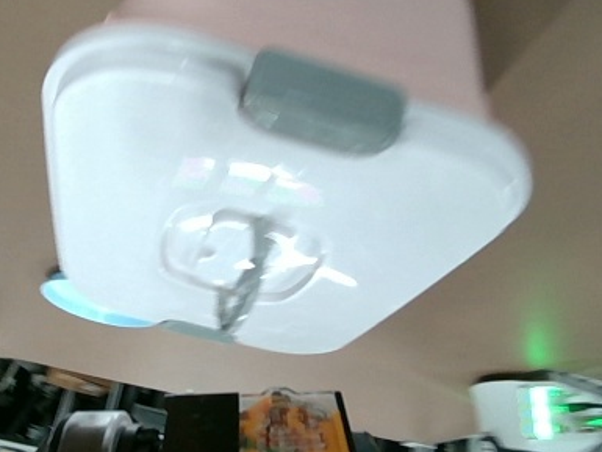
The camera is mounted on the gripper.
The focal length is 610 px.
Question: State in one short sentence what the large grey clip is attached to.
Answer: The grey clip is on the edge of the container with the white lid.

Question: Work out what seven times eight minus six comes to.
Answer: It comes to 50.

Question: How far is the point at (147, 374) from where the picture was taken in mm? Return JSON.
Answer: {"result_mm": 1362}

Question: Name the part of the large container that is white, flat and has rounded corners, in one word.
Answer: Lid

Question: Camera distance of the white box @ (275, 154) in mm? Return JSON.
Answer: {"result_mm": 281}

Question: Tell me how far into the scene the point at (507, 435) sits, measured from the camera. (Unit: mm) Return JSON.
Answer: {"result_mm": 956}

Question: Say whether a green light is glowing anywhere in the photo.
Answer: Yes, a green light is glowing at the lower right.

